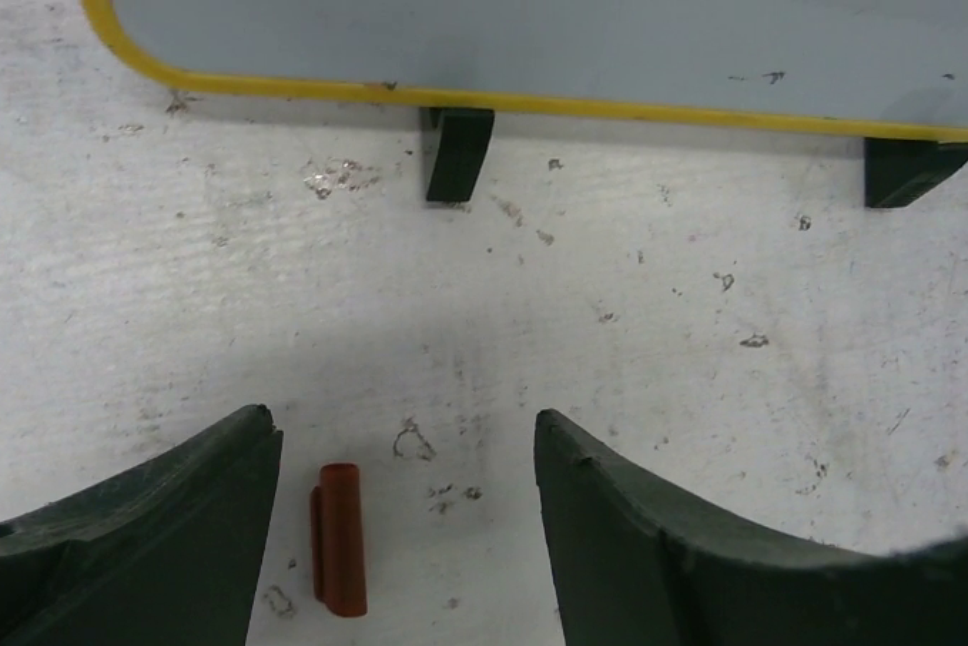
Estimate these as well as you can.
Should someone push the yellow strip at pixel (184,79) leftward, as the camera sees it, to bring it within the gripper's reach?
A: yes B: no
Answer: B
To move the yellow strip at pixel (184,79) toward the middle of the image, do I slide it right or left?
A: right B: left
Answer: A
